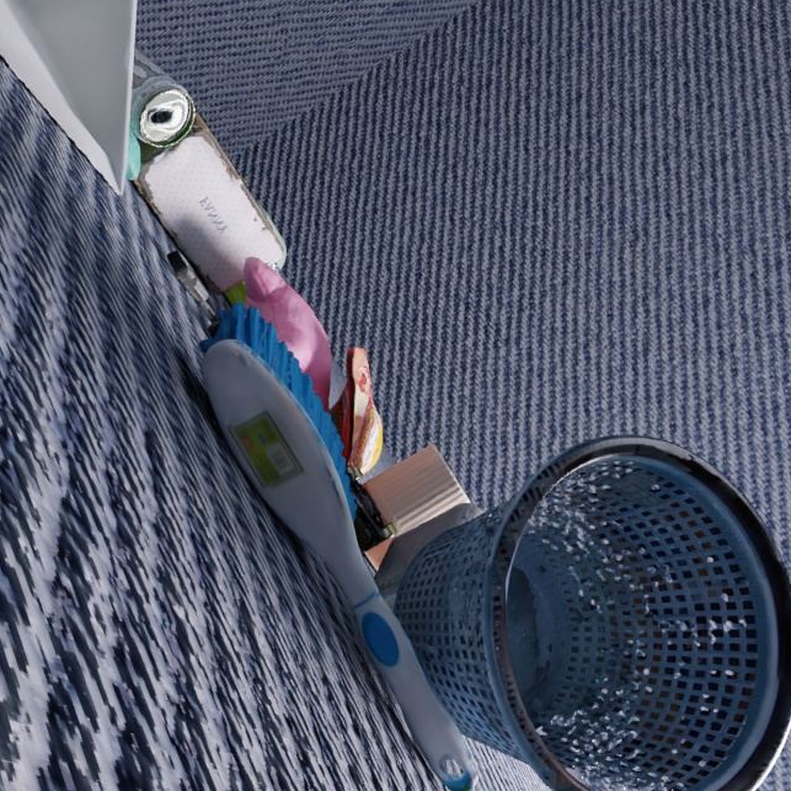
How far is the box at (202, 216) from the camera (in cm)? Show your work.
Edge pixels: (188, 133), (280, 269)
Real size: about 15.4 cm
Size in the image = sqrt((280 - 188)^2 + (269 - 133)^2) = 164 px
Focal length: about 1130 px
Depth = focal length * real size / size in the image = 1130 * 15.4 / 164 = 106.1 cm
